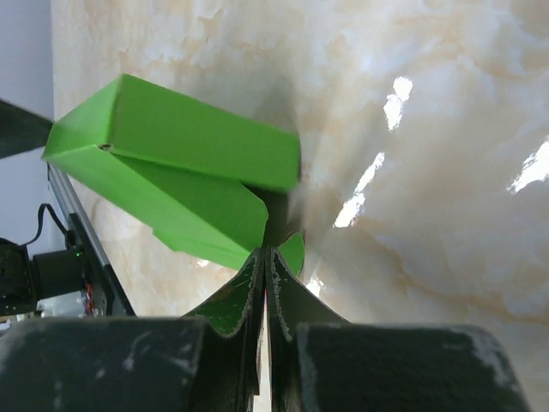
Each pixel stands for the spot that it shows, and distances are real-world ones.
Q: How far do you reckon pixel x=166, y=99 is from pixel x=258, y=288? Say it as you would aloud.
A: seven centimetres
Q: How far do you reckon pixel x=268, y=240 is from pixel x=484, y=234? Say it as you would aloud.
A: ten centimetres
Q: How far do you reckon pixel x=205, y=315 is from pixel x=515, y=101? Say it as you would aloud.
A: ten centimetres
